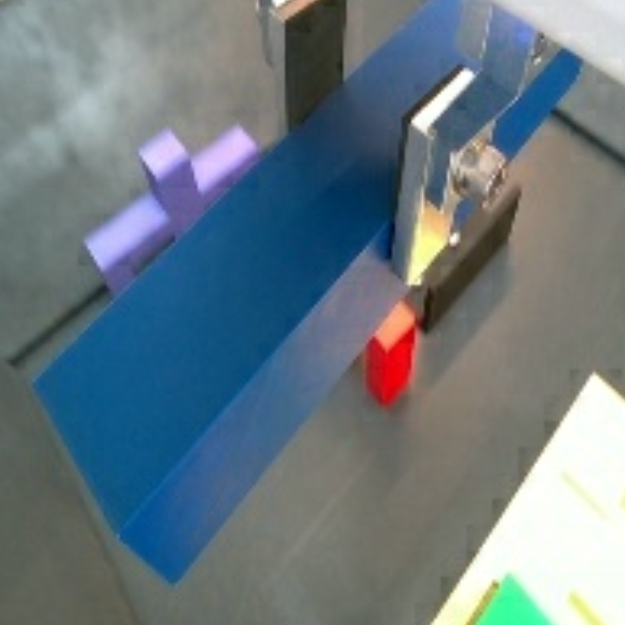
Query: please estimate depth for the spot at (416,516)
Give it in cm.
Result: 36.7 centimeters
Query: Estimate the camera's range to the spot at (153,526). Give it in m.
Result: 0.123 meters
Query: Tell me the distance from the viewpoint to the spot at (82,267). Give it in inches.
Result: 18.4 inches
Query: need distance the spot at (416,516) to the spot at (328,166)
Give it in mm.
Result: 266 millimeters
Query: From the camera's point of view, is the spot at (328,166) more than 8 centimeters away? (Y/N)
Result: Y
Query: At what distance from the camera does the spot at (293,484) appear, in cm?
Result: 38.5 centimeters
